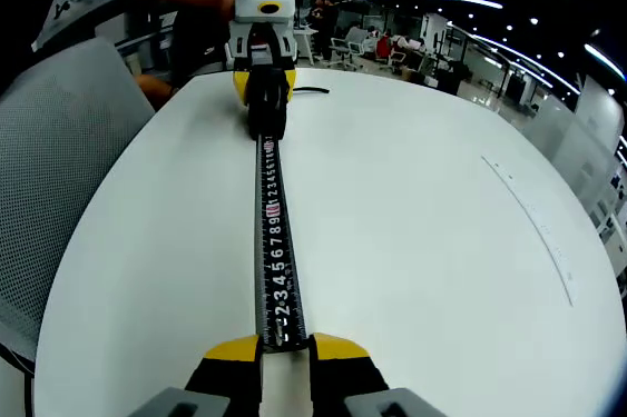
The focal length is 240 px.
Prompt: Does the tape measure stretch wider than 1 centimeter? Write 1 for yes and 0 for no.
Response: 1

Prompt: Distance of the tape measure from the lens?
Response: 12.3 centimeters

